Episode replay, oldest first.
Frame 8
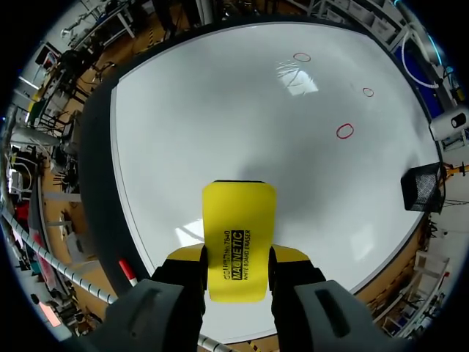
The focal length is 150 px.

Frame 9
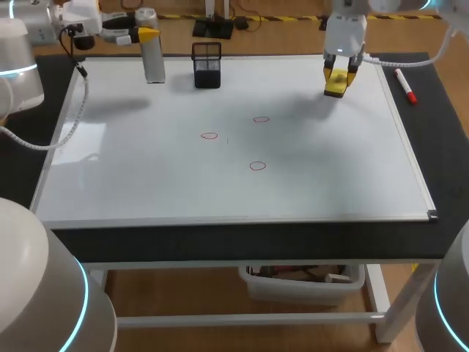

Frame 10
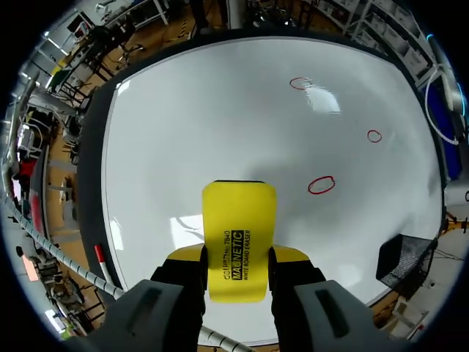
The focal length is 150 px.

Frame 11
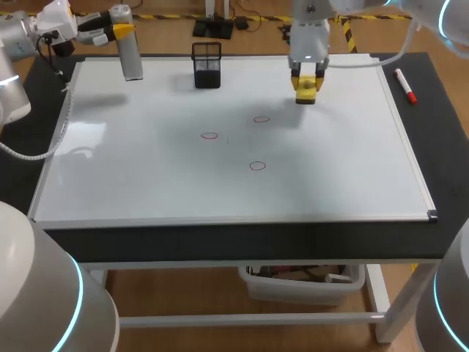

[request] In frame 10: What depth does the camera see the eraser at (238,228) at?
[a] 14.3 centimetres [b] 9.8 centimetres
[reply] b
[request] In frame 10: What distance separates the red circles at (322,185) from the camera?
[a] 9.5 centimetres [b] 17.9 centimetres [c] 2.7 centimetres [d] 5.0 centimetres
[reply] b
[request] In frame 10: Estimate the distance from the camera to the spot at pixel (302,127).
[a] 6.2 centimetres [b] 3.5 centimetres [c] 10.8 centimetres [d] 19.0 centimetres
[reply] d
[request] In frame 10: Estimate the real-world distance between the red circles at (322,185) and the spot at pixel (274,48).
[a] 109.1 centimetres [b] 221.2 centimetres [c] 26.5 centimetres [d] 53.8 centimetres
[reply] c
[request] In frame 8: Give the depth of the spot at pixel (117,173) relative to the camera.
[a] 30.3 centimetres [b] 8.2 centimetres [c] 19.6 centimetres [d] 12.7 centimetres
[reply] c
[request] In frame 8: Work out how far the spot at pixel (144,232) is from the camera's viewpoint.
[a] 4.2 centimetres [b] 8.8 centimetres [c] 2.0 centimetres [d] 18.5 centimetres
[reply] d
